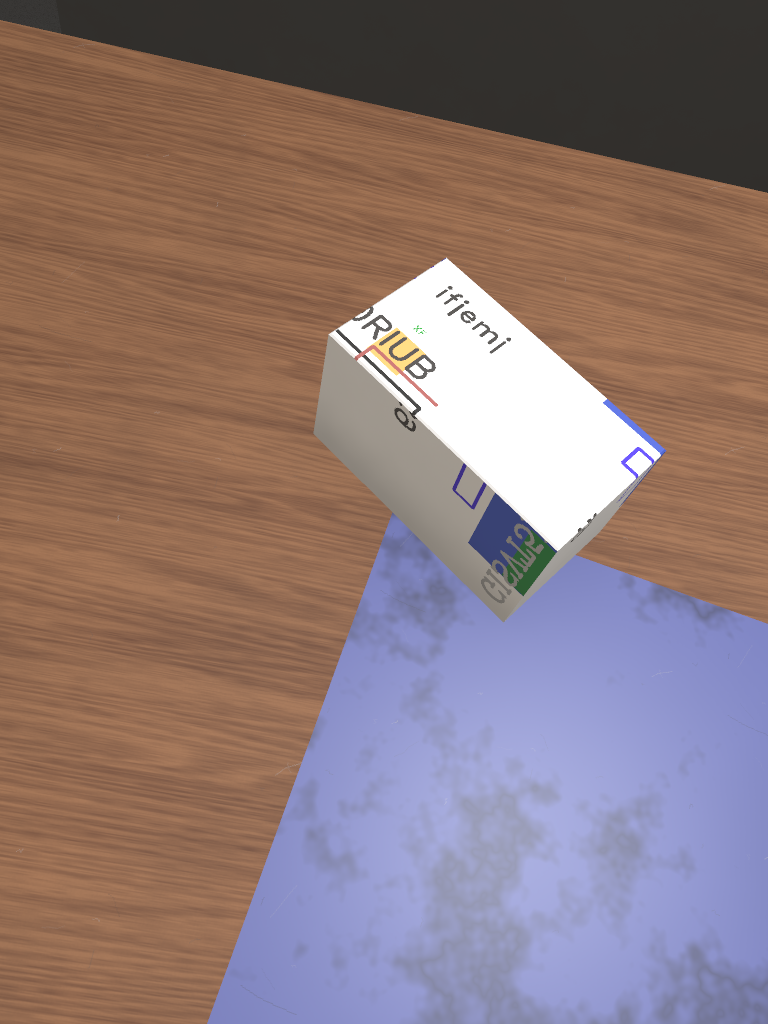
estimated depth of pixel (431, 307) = 36 centimeters
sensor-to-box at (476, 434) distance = 34 centimeters
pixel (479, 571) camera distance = 37 centimeters
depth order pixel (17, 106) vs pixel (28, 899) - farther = pixel (17, 106)
